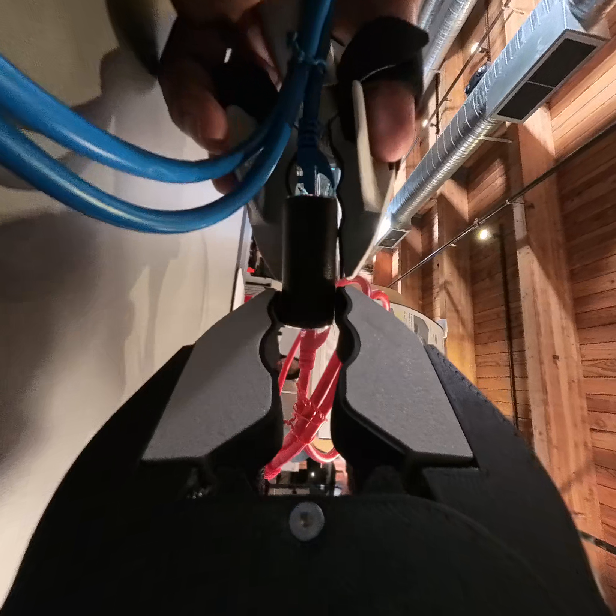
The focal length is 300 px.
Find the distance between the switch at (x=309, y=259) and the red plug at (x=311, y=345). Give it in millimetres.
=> 49 mm
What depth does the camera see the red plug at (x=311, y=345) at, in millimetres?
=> 149 mm
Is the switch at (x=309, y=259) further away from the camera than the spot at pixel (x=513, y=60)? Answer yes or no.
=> No
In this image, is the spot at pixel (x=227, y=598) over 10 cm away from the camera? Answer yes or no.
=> No
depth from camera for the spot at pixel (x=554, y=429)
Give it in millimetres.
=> 2237 mm
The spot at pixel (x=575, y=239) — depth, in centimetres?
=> 256.6 cm
